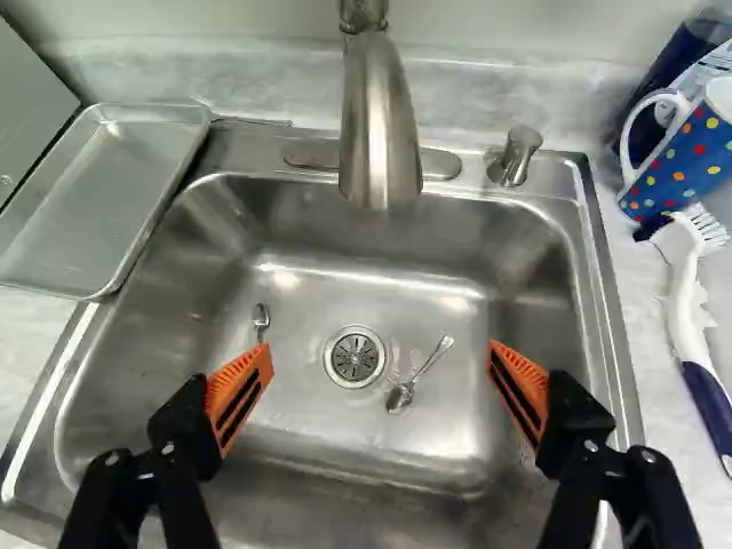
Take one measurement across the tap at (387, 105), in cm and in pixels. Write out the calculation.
True span ≈ 4.1 cm
Opposite edges: (342, 105), (412, 105)
Apparent span = 412 - 342 = 70 px
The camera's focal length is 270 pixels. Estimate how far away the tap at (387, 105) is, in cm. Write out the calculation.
Distance = focal length · true span / apparent span = 270 · 4.1 / 70 = 15.8 cm
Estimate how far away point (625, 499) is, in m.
0.101
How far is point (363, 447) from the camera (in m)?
0.444
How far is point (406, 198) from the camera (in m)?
0.157
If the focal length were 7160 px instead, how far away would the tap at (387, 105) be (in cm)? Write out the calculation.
Distance = focal length · true span / apparent span = 7160 · 4.1 / 70 = 419.4 cm
